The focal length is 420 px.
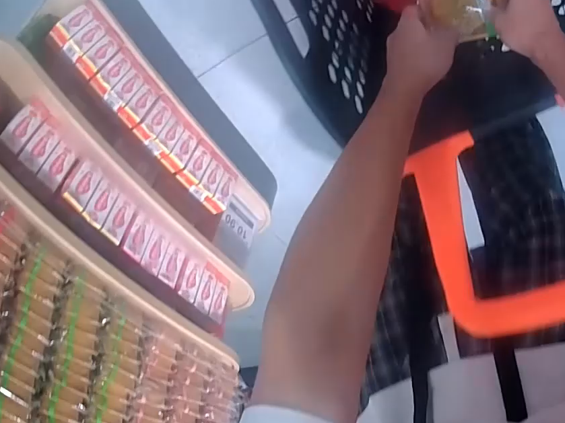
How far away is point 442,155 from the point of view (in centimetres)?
44.5

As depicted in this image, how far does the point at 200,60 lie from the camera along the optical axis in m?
1.120

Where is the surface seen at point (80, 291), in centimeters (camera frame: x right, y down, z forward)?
(-40.7, 14.2, 73.9)

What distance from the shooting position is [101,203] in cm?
82.8

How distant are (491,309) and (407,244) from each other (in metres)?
0.244

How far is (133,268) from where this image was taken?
2.837 ft

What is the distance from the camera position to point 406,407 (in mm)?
438

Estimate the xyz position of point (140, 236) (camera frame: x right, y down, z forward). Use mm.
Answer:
(-326, 50, 906)

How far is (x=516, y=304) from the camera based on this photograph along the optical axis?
0.313 metres

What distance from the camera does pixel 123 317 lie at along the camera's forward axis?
798 millimetres

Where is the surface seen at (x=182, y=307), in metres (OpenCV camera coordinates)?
(-0.243, 0.217, 0.949)

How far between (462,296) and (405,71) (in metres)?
0.218

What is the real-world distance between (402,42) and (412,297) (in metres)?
0.319

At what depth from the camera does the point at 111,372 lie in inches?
28.79

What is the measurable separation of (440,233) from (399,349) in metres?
0.188

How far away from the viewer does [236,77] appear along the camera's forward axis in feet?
3.738

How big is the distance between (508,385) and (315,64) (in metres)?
0.426
